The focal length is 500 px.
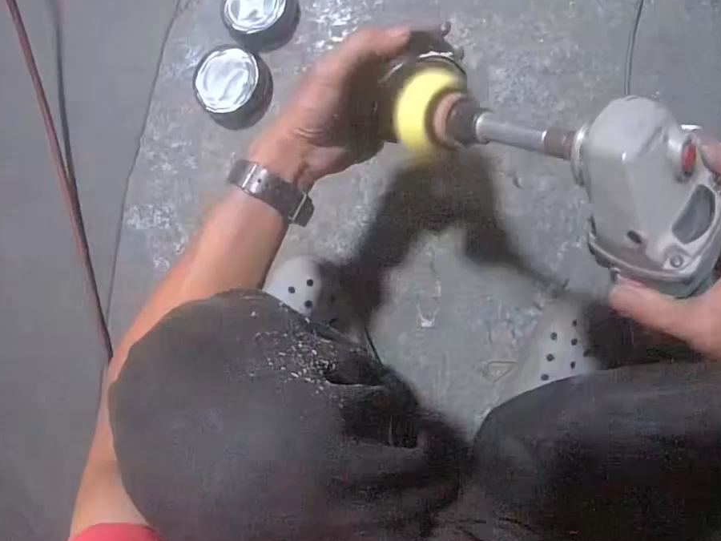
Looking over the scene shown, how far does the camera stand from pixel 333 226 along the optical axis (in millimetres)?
609

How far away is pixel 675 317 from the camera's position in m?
0.23

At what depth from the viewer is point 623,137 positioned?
202mm

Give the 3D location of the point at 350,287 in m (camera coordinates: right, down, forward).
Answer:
(-0.012, 0.021, 0.607)

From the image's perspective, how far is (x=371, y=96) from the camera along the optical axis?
354 millimetres

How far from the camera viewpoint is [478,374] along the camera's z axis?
61.5 centimetres

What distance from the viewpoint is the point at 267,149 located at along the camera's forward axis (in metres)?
0.35

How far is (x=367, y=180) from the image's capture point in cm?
59.9

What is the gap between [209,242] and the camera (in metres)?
0.34

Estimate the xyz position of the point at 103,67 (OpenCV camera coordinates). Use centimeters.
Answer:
(-37.9, -28.9, 60.6)

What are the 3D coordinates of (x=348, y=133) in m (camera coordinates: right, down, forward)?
(-0.010, -0.105, 0.369)

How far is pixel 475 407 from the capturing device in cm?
62.4

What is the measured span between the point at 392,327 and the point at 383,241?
108mm
